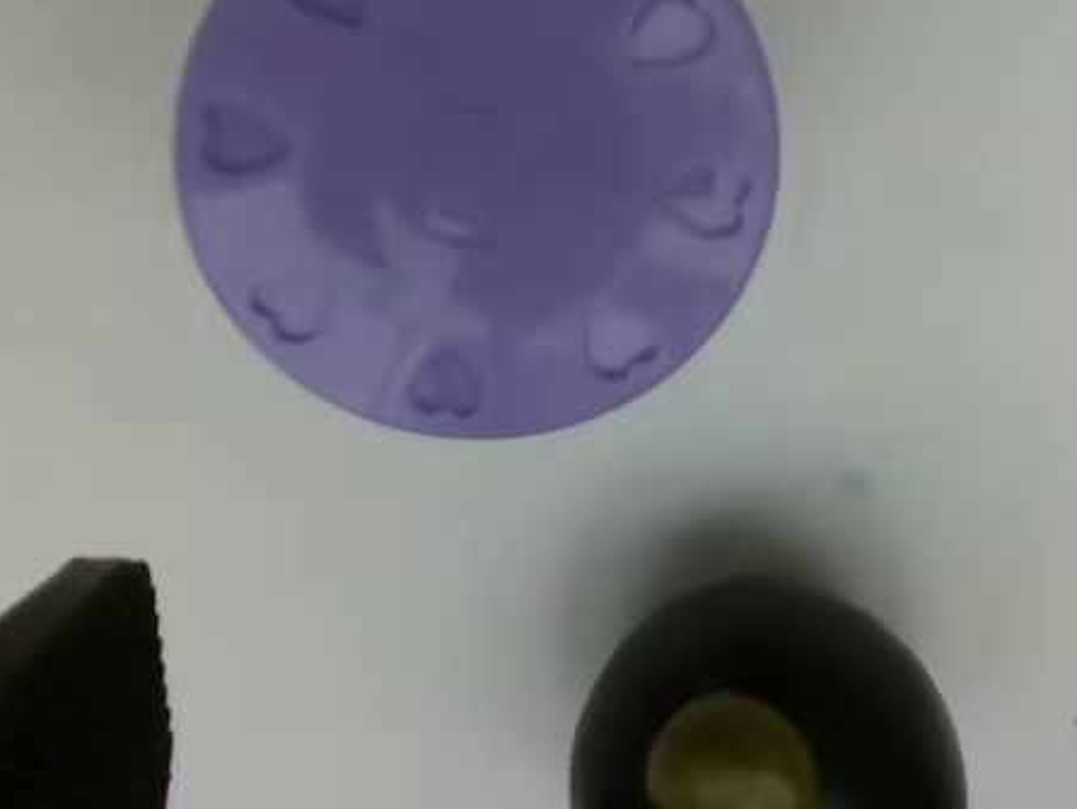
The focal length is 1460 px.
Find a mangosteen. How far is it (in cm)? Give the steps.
Pixel: (769, 723)
Edge pixels: (592, 693), (938, 693)
Apparent span = 938 − 592 = 346 px
Actual span ≈ 5.3 cm
Distance from the camera = focal length × actual span / apparent span = 1460 × 5.3 / 346 = 22.4 cm
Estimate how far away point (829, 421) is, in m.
0.243
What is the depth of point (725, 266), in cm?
18.3
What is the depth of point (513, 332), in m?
0.179
